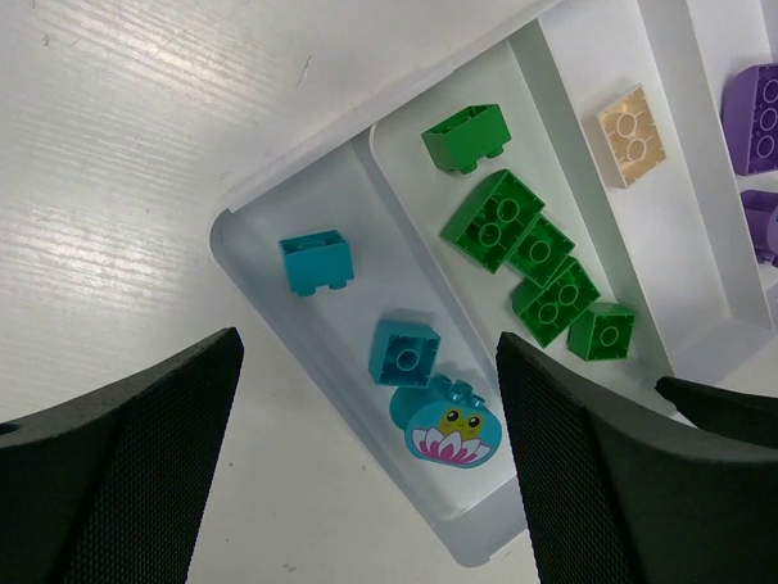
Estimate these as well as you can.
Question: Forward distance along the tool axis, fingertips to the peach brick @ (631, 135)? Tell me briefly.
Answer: 16.1 cm more.

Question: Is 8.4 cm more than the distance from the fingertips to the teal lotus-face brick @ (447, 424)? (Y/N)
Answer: N.

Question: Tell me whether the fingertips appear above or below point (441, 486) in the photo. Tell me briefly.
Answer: In the photo, the fingertips are above point (441, 486).

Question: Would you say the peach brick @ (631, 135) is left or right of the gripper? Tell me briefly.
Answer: From what I can see, right.

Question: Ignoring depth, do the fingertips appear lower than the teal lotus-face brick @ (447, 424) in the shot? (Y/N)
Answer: N.

